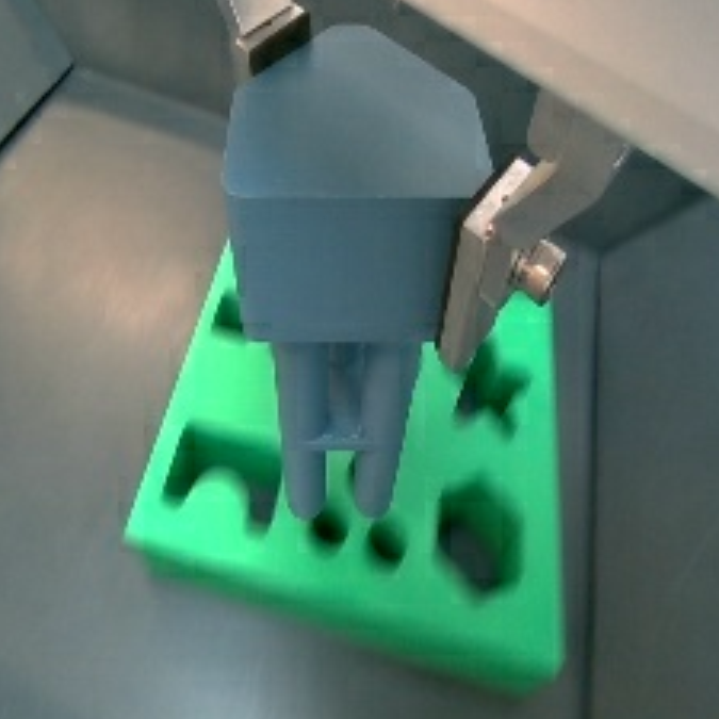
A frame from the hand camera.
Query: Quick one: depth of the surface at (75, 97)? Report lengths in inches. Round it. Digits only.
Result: 19
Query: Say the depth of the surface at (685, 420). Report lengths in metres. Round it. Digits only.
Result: 0.32
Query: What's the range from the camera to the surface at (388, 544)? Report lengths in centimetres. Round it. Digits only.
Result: 29
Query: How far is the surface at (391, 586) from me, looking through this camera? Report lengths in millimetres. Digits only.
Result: 262
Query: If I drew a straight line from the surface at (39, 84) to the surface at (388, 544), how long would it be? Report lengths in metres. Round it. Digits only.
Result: 0.47
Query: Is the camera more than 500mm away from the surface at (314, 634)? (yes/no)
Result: no
